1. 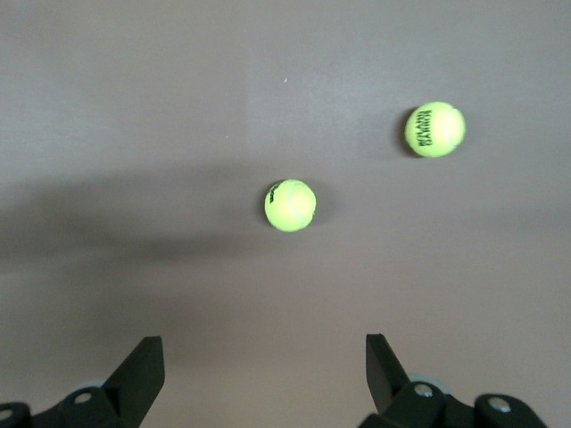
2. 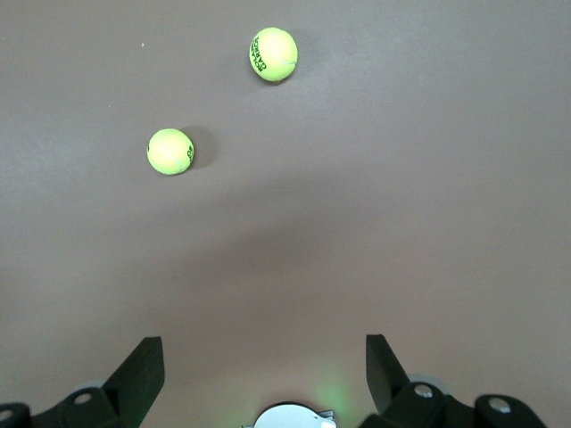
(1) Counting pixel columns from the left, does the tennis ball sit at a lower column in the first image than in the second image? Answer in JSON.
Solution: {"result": "no"}
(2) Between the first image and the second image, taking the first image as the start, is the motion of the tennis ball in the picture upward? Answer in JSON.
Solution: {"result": "yes"}
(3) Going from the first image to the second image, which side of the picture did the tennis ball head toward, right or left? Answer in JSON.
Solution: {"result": "left"}
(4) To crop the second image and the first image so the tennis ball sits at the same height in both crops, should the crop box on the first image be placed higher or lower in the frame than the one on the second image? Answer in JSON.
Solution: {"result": "lower"}
